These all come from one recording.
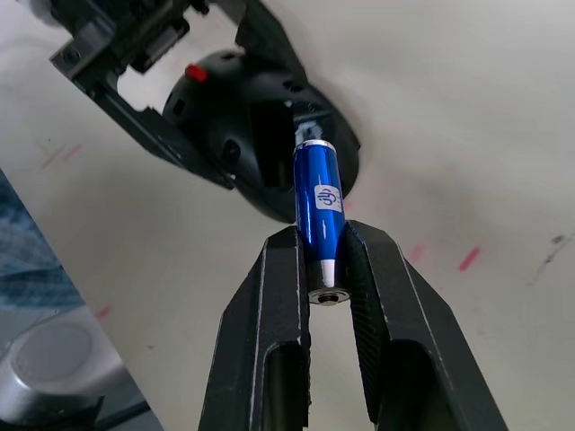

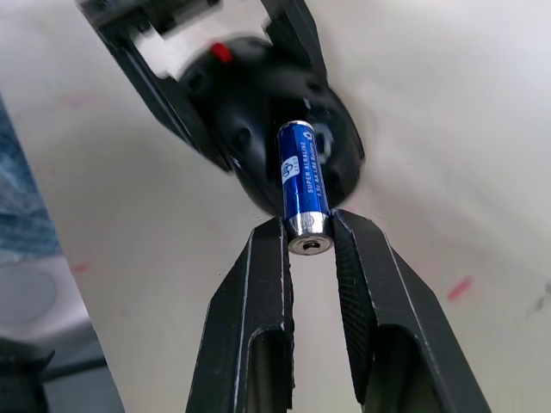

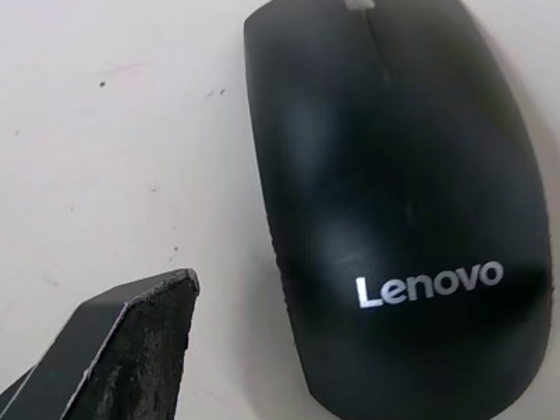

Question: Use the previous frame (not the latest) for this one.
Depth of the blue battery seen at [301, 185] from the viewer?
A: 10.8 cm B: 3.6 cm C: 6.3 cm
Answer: A

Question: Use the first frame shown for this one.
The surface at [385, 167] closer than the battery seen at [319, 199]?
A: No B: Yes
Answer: A

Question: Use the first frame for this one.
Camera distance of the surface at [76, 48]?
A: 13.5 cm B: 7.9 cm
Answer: A

